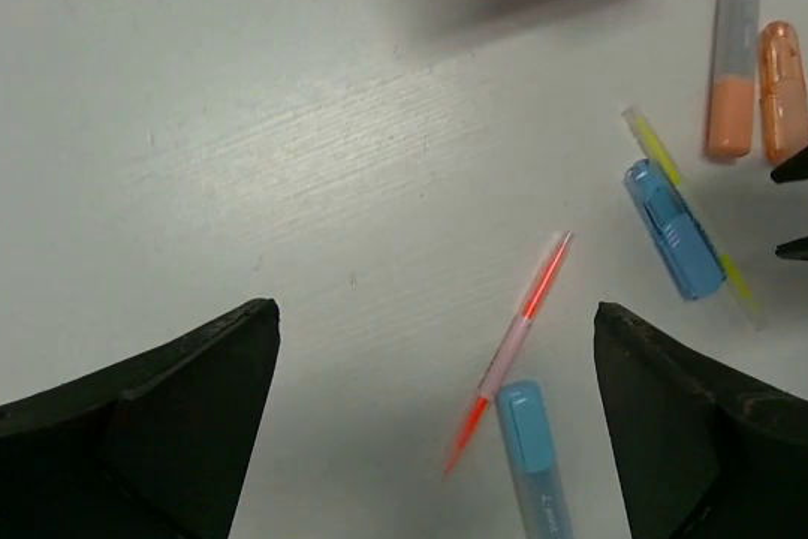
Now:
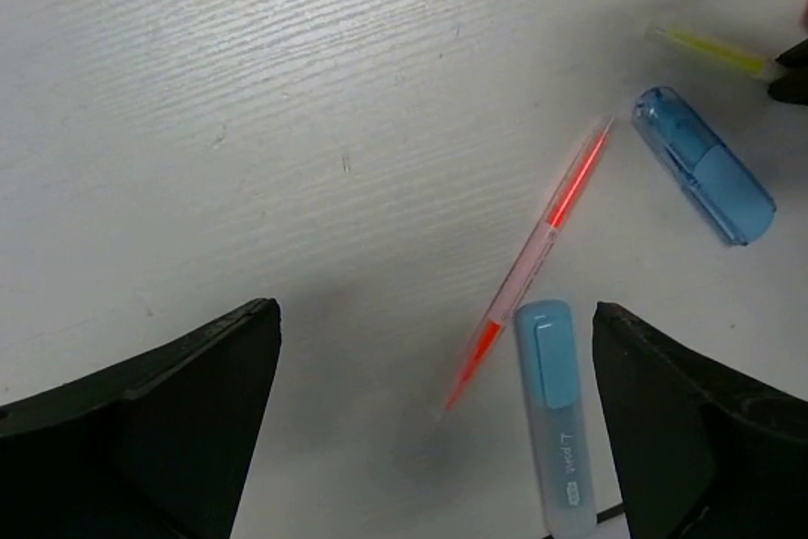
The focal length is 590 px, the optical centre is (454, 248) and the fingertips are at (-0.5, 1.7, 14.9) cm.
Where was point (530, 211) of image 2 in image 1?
[505, 307]
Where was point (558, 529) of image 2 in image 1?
out of view
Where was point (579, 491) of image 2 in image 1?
out of view
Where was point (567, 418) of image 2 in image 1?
[546, 482]
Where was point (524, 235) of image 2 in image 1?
[503, 327]
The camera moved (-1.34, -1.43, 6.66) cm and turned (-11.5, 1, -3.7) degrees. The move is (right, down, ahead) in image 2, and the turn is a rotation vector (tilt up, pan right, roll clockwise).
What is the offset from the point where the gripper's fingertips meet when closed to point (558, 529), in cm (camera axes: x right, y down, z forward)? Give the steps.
Match in image 1: out of view, so can't triangulate
Depth ≈ 27.8 cm
Right of the camera ≈ 5.0 cm
Down from the camera ≈ 13.4 cm
Offset = (right, down, depth) - fingertips = (5.0, 13.4, 27.8) - (-0.5, 1.7, 14.9) = (5.5, 11.7, 12.9) cm
Is that point where the fingertips would close? no
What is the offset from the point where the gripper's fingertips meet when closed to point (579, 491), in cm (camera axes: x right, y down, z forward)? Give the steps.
Match in image 1: out of view, so can't triangulate
Depth ≈ 27.2 cm
Right of the camera = (x - centre x) * depth / focal length = (579 - 454) * 27.2 / 590 = 5.8 cm
Down from the camera = (y - centre y) * depth / focal length = (491 - 248) * 27.2 / 590 = 11.2 cm
Offset = (right, down, depth) - fingertips = (5.8, 11.2, 27.2) - (-0.5, 1.7, 14.9) = (6.3, 9.5, 12.3) cm
Is that point where the fingertips would close? no
